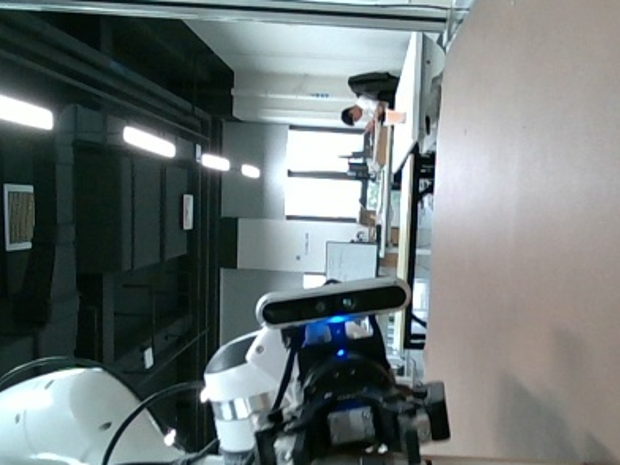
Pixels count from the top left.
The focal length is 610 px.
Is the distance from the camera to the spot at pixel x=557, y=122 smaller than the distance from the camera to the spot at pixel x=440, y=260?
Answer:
yes
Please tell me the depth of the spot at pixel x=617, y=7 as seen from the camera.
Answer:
Depth: 16.5 inches.
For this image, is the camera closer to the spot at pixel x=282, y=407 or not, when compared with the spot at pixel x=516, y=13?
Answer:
yes
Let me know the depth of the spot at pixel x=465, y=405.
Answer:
Depth: 35.3 inches.
